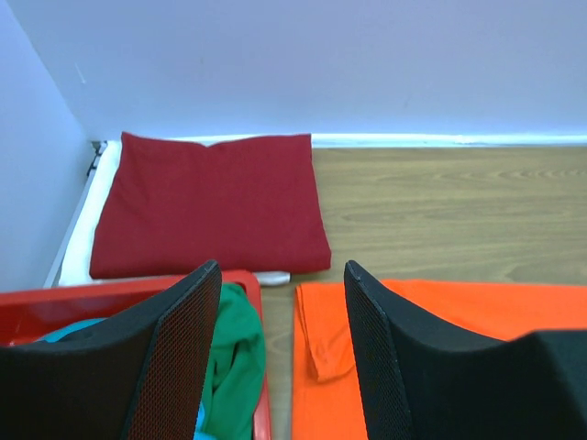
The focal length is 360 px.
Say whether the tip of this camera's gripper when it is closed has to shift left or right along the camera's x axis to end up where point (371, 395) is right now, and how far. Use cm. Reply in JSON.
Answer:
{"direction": "right", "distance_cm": 2.7}

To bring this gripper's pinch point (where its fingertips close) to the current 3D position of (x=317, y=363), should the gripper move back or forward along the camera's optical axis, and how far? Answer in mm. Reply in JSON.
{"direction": "forward", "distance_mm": 213}

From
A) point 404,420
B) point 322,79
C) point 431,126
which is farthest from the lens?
point 431,126

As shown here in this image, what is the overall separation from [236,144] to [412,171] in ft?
0.882

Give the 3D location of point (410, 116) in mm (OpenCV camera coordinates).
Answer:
(184, -173, 575)

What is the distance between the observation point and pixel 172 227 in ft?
1.365

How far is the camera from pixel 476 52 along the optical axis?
492 mm

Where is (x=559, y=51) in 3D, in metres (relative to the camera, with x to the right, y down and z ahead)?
(0.367, -0.240, 0.495)

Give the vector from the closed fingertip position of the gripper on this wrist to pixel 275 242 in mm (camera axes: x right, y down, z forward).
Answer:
(-17, 2, 262)

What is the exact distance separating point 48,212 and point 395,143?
0.525m

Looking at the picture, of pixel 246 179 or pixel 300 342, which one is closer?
pixel 300 342

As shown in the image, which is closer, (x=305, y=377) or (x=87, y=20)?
(x=305, y=377)

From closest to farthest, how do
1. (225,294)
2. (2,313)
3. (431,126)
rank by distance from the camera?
(225,294)
(2,313)
(431,126)

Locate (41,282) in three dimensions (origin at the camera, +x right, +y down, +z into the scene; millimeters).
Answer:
(-335, 77, 469)

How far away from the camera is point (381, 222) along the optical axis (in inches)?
19.35

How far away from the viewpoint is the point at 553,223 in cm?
49.8

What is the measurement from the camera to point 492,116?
0.580 metres

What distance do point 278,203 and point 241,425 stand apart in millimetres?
252

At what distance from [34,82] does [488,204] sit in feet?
2.098

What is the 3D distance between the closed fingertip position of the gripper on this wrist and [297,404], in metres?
0.260

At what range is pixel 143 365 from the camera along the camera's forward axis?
0.076m

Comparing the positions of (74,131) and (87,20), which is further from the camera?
(74,131)

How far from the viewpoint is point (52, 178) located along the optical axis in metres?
0.494

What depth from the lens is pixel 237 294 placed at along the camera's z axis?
298 mm

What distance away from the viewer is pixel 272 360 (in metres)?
0.381

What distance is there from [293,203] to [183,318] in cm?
35.5

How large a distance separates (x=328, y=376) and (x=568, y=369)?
35.2cm
